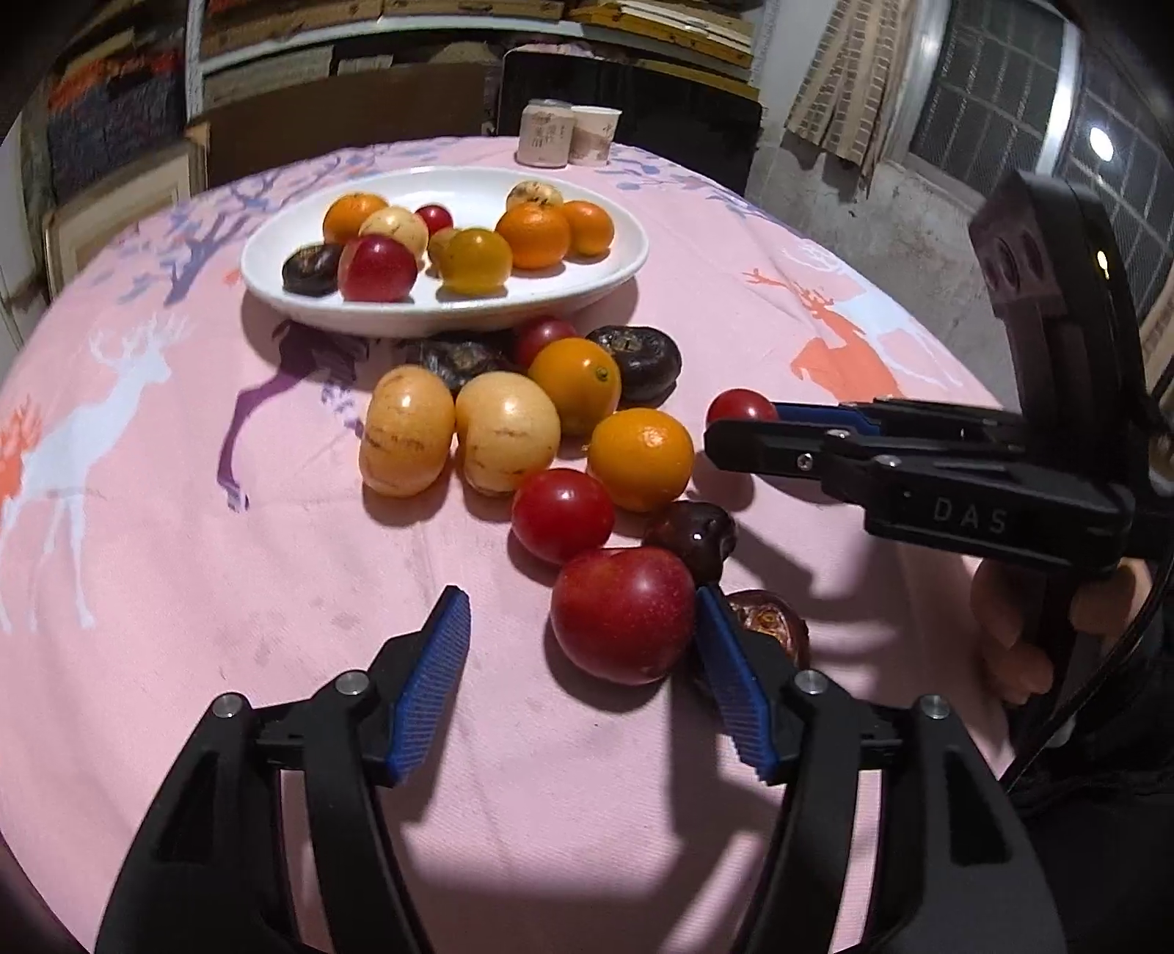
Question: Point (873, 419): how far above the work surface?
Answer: roughly 43 mm

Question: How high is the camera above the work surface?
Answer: roughly 129 mm

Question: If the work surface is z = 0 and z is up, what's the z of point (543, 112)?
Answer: roughly 74 mm

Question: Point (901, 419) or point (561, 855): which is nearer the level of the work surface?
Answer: point (561, 855)

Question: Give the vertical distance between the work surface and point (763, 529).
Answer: roughly 0 mm

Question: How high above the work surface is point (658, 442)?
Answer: roughly 27 mm

